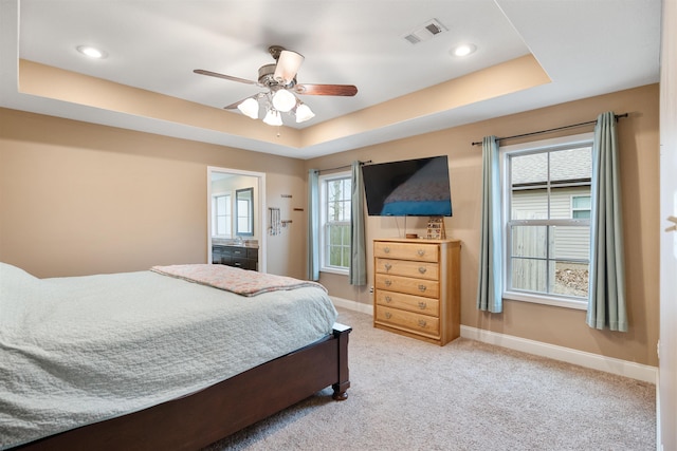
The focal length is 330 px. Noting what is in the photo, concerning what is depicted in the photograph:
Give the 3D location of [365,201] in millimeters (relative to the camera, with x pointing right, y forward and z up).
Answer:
(374, 4605, 338)

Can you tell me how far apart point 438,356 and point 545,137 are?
7.42 ft

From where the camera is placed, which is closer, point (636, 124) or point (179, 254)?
point (636, 124)

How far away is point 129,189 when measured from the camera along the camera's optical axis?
12.1ft

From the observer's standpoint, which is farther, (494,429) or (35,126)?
(35,126)

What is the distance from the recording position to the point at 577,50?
211 centimetres

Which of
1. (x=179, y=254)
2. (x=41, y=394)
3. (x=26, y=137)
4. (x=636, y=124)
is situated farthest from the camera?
(x=179, y=254)

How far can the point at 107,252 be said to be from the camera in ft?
11.6

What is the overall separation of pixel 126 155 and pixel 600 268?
469cm

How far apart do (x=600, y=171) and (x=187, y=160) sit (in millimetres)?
4279

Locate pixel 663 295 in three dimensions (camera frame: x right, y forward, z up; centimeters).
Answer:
(168, 172, -36)

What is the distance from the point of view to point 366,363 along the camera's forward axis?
2.91m

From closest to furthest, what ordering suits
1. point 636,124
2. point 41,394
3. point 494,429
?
point 41,394 < point 494,429 < point 636,124

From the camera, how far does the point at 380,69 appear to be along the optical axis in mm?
2932

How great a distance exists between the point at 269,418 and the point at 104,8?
111 inches

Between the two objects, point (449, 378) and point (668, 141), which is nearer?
point (668, 141)

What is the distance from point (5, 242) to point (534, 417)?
4.50 meters

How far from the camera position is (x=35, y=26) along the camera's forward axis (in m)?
2.30

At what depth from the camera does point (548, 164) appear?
3182mm

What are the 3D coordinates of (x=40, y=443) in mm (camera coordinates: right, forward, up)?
(-1140, 1271, -834)

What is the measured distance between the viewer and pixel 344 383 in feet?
7.69

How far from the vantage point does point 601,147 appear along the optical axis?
268 cm

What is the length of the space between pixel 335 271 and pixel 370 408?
2893mm
